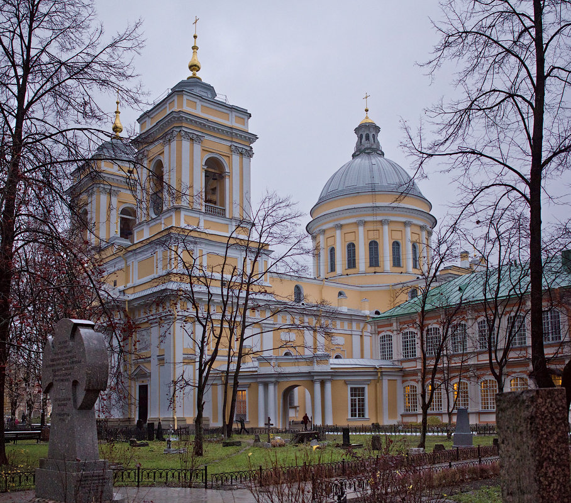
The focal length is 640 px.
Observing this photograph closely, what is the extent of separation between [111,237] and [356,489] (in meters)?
38.0

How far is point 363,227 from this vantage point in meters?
57.8

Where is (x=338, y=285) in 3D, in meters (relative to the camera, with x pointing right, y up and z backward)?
(4.51, -2.91, -54.56)

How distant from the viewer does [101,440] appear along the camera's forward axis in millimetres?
27125

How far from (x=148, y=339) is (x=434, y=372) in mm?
22437

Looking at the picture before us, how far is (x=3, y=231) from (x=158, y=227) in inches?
1104

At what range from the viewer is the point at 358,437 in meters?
28.6

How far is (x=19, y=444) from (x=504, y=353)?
21.2 meters

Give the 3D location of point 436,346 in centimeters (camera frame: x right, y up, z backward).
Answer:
(755, -473, -3212)

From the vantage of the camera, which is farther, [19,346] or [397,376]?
[397,376]

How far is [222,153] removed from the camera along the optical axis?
42.1m

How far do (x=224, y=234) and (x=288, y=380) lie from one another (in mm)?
10190

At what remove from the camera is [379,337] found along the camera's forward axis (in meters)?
46.7

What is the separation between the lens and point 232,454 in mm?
21500

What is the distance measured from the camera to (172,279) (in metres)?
37.6

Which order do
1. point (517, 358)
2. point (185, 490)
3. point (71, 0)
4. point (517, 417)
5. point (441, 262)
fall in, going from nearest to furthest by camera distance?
point (517, 417)
point (185, 490)
point (71, 0)
point (441, 262)
point (517, 358)

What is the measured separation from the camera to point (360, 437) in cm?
2856

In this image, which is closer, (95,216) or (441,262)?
(441,262)

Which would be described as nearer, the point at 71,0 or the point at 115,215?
the point at 71,0

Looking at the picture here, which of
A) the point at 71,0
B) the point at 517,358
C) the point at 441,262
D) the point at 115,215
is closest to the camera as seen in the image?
the point at 71,0

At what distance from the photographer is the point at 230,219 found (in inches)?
1642

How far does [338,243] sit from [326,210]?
141 inches

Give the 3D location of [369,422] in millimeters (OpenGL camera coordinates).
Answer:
(5196, -10566, -39812)
